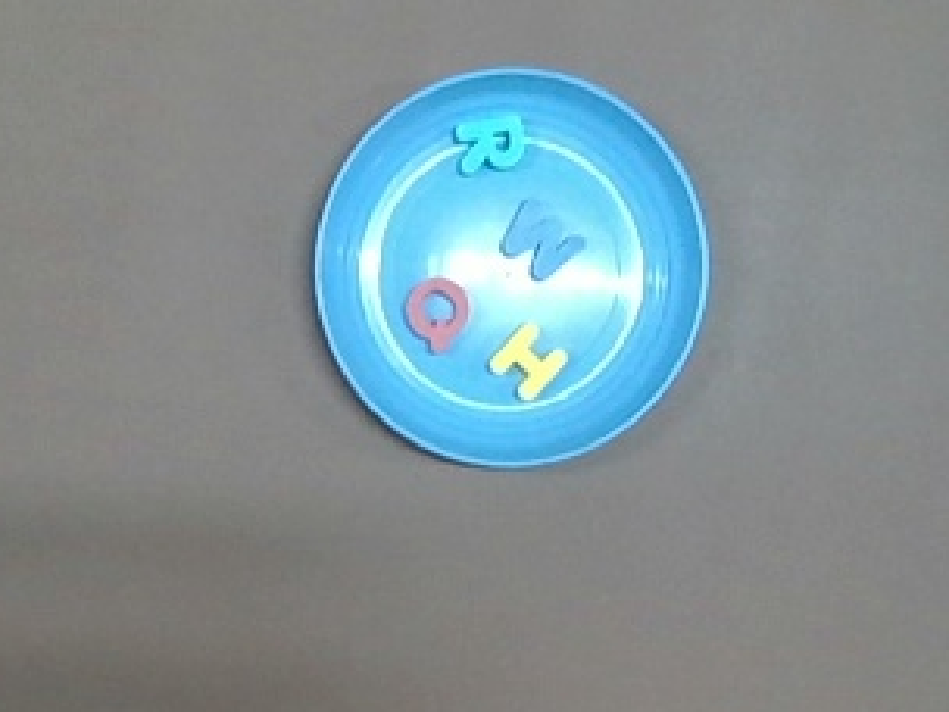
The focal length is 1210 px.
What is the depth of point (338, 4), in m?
0.611
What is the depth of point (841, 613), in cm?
65.2
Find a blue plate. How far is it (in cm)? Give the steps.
Location: (513, 251)
Opposite edges: (511, 70), (511, 466)
Size in the image = 466 - 70 = 396 px
Actual size ~ 19.8 cm
Depth = focal length * actual size / size in the image = 1210 * 19.8 / 396 = 60.5 cm
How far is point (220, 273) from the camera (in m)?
0.625
